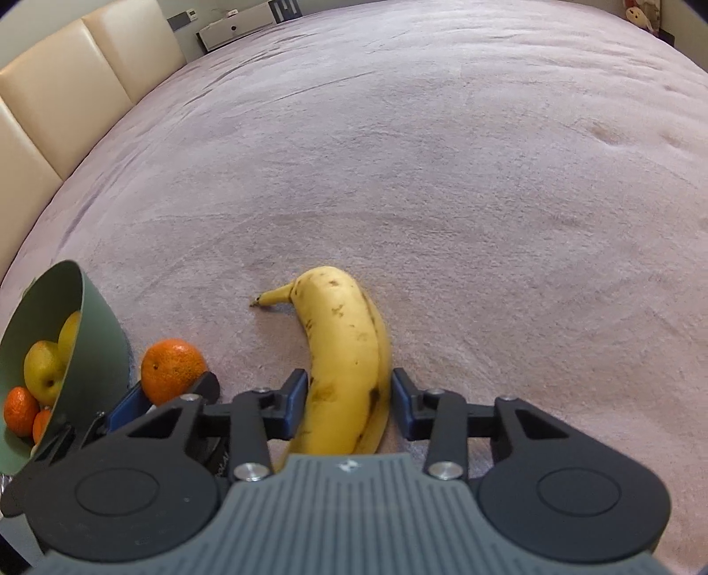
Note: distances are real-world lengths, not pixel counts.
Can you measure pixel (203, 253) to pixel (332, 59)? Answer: About 17.9in, straight-line.
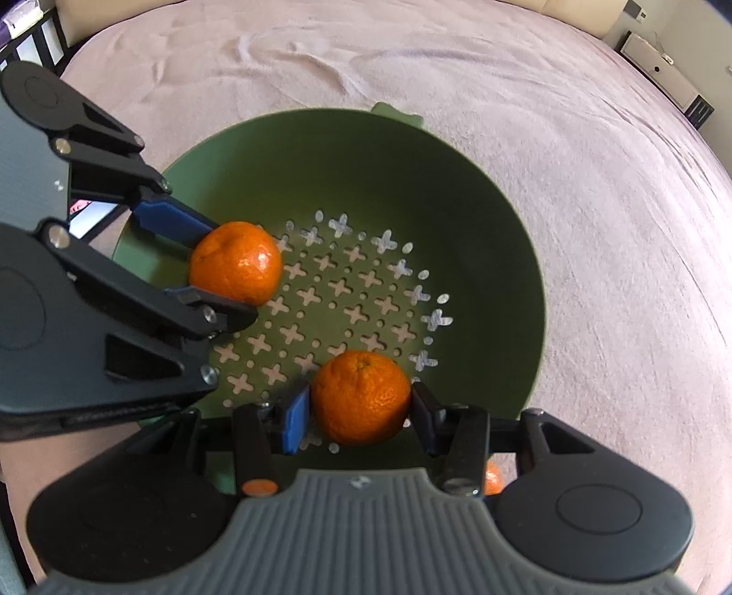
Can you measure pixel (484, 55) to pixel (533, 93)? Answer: About 4.2in, straight-line.
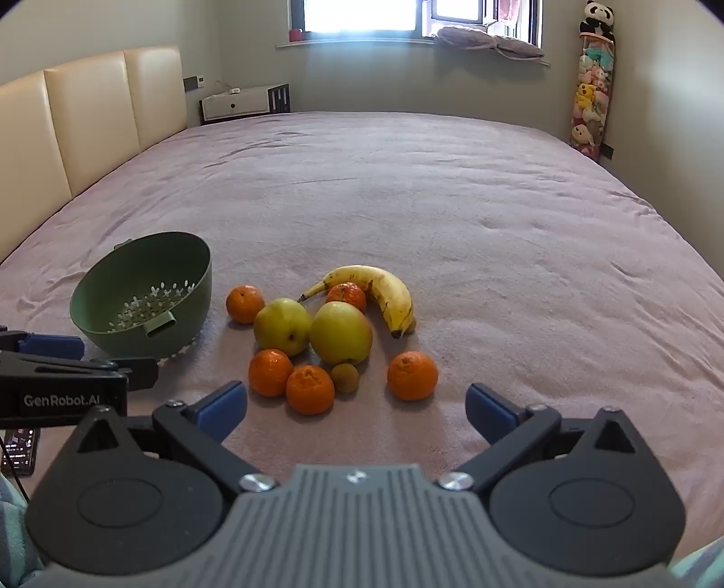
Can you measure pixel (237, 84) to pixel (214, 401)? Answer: About 100.8in, straight-line.
